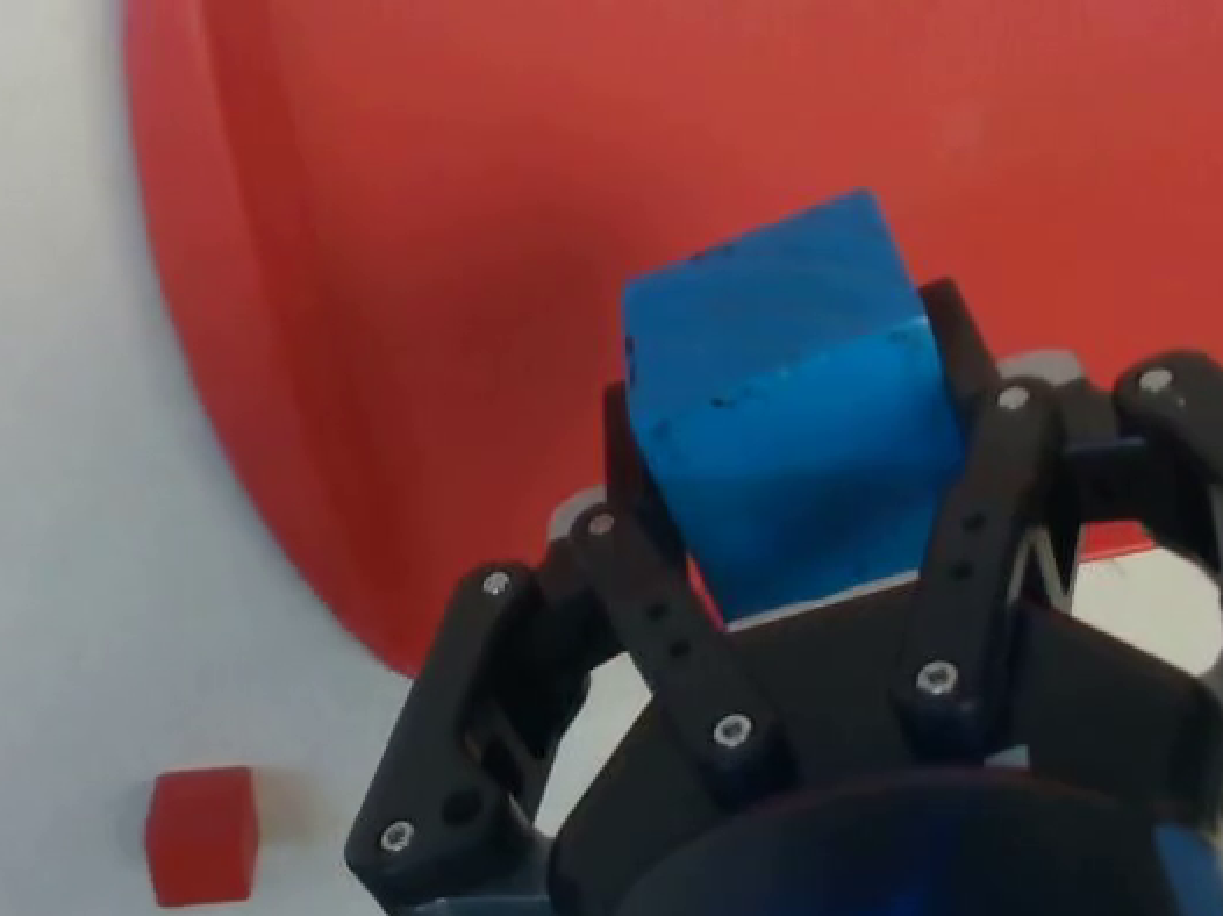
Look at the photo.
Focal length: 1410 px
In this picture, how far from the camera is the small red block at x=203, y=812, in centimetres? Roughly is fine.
The small red block at x=203, y=812 sits about 43 cm away.
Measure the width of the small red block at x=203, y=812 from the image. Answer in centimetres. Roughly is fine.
The small red block at x=203, y=812: about 3 cm.
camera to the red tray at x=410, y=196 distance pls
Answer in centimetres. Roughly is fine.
It's about 35 cm away.
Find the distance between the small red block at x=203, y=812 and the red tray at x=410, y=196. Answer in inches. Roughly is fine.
~8 in
